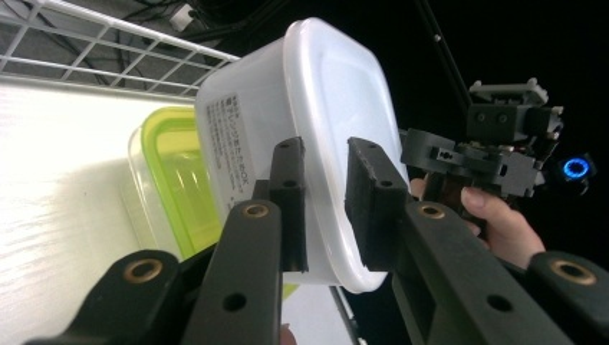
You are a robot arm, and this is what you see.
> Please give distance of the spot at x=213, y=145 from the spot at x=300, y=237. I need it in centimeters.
8.1 cm
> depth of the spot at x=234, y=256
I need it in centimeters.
5.9 cm
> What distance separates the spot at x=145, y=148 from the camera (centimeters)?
13.3 cm
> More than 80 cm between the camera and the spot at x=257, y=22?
yes
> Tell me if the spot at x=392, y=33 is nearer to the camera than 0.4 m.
no
